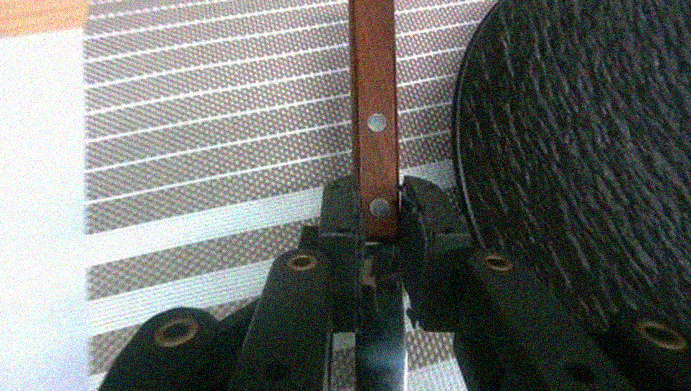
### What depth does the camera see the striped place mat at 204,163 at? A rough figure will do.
Approximately 0.14 m.

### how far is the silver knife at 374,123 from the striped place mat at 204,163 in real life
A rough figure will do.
Approximately 0.07 m.

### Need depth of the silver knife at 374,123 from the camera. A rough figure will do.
Approximately 0.10 m.

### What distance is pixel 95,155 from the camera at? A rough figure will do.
Approximately 0.13 m.

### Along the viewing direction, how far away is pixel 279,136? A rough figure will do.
Approximately 0.14 m.

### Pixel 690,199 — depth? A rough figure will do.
Approximately 0.13 m.

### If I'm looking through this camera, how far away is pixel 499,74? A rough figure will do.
Approximately 0.13 m.

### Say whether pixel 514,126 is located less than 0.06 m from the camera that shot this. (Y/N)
N.

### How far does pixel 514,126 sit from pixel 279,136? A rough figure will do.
Approximately 0.09 m.

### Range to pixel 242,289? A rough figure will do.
Approximately 0.12 m.

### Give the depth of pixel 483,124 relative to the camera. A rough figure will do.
Approximately 0.12 m.

